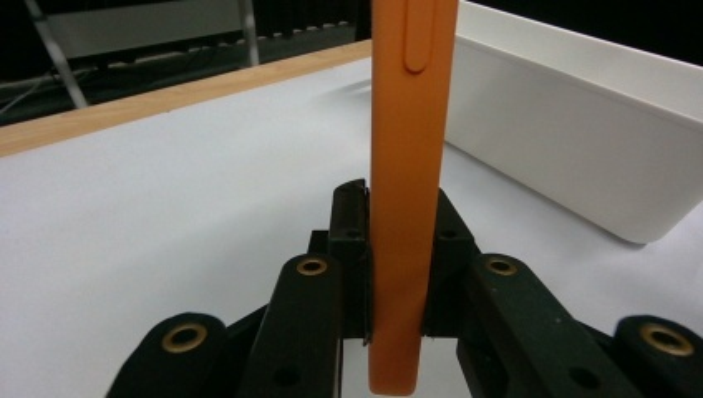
Operator: Hey, which is nearer the camera, point column 267, row 151 or point column 539, row 111?
Robot: point column 539, row 111
Operator: Please tell me whether point column 65, row 53 or point column 554, row 92 is farther from the camera.
Robot: point column 65, row 53
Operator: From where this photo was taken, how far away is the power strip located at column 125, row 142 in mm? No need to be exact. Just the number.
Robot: no power strip visible
